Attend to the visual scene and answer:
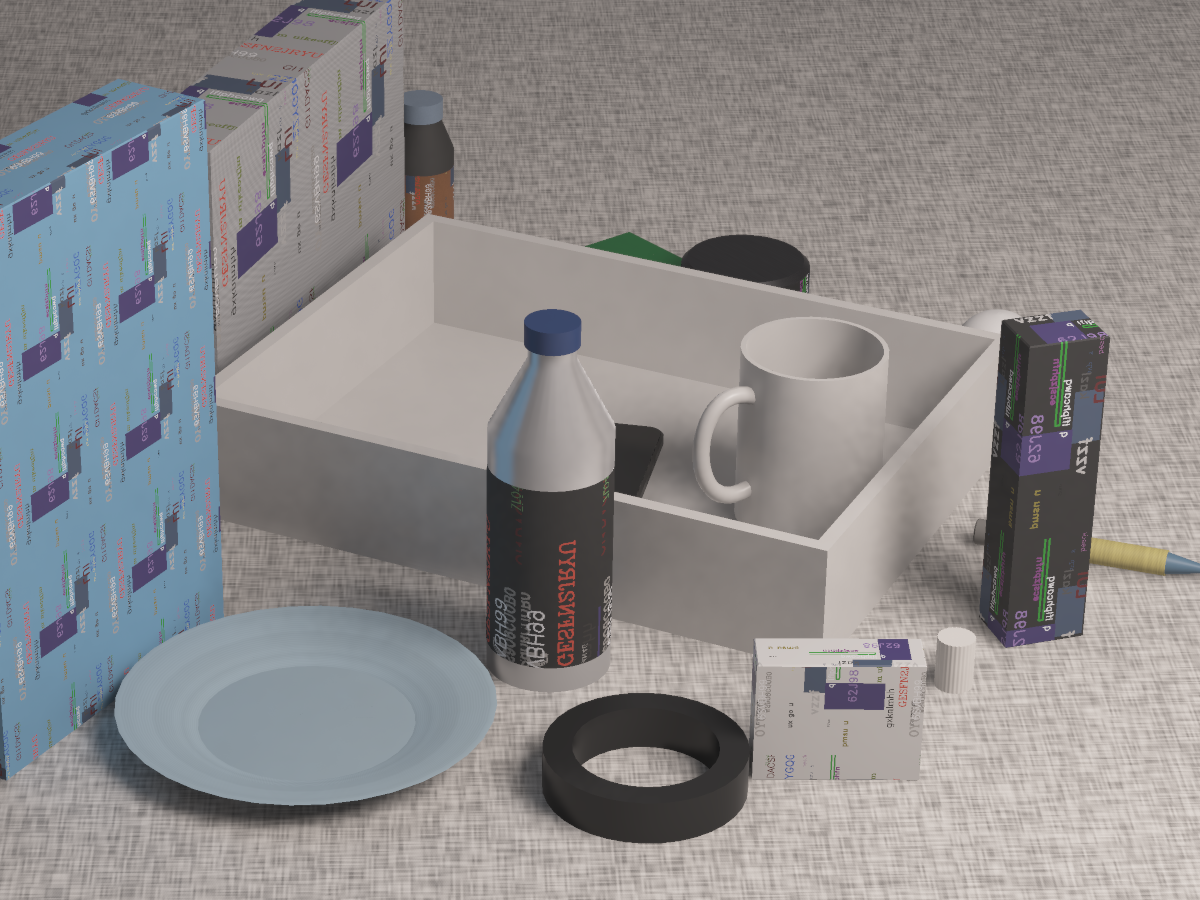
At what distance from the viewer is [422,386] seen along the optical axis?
2.238 metres

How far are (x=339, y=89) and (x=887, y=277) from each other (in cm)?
41.2

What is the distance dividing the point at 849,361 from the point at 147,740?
49.7 cm

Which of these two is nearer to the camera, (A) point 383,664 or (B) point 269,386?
(A) point 383,664

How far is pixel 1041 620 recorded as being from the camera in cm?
196.7

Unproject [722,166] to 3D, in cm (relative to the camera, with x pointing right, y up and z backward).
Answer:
(8.9, 20.5, -257.1)

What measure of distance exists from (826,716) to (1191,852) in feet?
0.644

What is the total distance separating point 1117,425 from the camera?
7.261 feet

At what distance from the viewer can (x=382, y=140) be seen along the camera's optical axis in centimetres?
231.8

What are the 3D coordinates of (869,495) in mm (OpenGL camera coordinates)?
(149, -25, -1965)

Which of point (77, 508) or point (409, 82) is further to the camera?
point (409, 82)

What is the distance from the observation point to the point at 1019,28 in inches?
111.53

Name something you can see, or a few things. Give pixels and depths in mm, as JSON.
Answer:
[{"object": "box", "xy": [1043, 477], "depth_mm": 1923}, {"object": "bottle", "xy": [550, 517], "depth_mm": 1869}]

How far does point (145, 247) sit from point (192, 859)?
0.313 m

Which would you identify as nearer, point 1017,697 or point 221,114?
point 1017,697

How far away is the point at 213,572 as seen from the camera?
77.08 inches

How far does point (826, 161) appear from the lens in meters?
2.582

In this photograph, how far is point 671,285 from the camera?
7.317 ft
